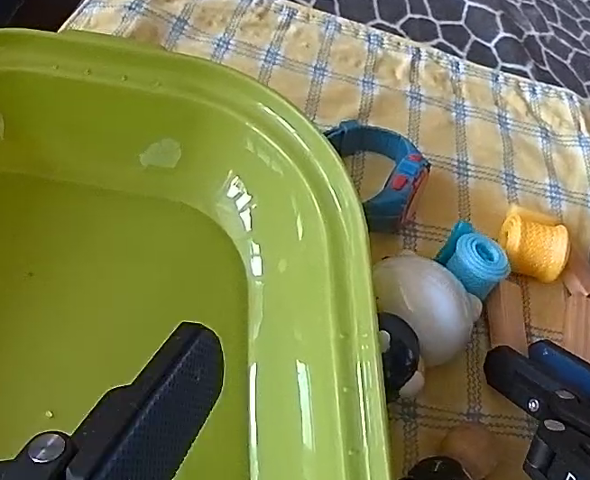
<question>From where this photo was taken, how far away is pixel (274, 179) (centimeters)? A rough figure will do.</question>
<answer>Pixel (274, 179) sits about 22cm away.</answer>
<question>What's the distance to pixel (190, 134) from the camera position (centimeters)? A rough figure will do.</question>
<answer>Roughly 23cm from the viewpoint.</answer>
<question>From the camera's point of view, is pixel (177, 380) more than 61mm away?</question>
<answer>yes</answer>
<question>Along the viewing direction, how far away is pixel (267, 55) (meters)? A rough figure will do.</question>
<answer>I'd estimate 0.31m.</answer>
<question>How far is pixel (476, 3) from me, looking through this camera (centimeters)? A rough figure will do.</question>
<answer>About 38cm from the camera.</answer>
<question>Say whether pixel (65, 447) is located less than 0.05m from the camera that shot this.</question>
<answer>no</answer>
